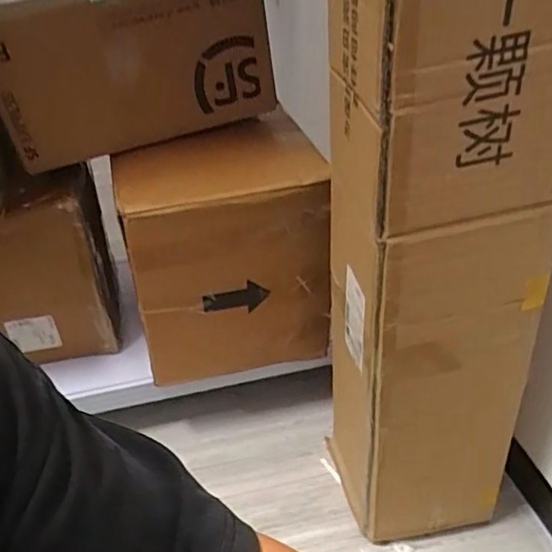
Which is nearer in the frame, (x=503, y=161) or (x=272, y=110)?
(x=503, y=161)

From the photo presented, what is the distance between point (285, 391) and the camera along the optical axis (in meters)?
1.124

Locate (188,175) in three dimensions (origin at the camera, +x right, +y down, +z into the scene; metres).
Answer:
(-0.125, -0.141, 0.829)

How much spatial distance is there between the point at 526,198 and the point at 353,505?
22.83 inches

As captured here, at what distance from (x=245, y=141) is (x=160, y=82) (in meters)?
0.154

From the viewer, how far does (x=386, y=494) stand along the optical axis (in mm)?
799

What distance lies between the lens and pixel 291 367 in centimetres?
103.8

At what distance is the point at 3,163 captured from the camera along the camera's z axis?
2.748 ft

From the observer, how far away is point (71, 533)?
0.251 m

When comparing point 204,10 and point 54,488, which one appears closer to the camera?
point 54,488

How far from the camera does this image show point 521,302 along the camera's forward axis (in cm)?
65.9

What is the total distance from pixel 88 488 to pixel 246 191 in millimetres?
578

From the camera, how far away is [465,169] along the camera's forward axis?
0.557m

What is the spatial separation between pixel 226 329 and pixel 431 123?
0.491 m

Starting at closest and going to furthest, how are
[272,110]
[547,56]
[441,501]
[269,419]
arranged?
[547,56], [441,501], [272,110], [269,419]

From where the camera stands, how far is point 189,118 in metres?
0.893

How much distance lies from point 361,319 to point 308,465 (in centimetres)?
42.6

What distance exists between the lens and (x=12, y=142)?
82.4 centimetres

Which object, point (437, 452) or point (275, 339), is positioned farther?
point (275, 339)

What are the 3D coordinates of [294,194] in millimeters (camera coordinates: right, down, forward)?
(25, -110, 805)

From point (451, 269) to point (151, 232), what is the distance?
0.393m

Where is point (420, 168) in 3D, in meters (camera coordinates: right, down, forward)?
(0.131, -0.097, 0.550)

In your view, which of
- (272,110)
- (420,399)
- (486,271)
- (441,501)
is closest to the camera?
(486,271)
